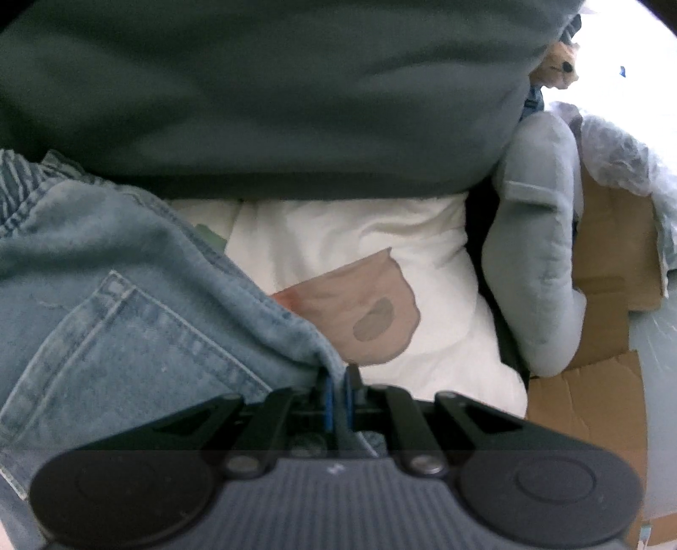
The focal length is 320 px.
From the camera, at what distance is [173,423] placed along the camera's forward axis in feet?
0.241

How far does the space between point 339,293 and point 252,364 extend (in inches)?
3.98

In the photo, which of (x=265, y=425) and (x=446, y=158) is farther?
(x=446, y=158)

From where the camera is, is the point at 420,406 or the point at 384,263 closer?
the point at 420,406

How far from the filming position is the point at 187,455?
0.058m

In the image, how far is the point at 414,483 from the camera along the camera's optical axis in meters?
0.052

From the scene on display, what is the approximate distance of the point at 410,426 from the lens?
0.075m

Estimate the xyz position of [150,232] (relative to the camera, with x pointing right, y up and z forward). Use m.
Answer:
(-0.098, 0.029, 0.145)

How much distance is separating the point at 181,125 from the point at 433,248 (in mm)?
220

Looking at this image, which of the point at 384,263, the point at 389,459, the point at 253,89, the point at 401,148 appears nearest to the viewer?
the point at 389,459

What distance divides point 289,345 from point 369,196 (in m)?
0.150

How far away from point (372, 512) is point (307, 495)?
13 millimetres

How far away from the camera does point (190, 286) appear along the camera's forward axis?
5.94 inches

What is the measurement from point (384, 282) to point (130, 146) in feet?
0.678

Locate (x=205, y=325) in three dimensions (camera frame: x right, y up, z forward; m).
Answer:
(-0.064, -0.019, 0.147)

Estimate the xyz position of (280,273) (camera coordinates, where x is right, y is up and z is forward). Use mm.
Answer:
(-38, 9, 219)

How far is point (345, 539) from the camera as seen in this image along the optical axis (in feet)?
0.126

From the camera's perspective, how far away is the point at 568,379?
1.281ft

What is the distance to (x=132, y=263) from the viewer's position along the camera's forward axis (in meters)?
0.149

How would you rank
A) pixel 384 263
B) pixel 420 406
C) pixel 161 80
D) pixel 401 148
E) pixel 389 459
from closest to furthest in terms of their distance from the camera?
pixel 389 459 → pixel 420 406 → pixel 161 80 → pixel 401 148 → pixel 384 263

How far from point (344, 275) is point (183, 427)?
0.176 meters

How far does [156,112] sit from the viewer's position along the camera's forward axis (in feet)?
0.419

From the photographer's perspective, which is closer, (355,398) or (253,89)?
(355,398)
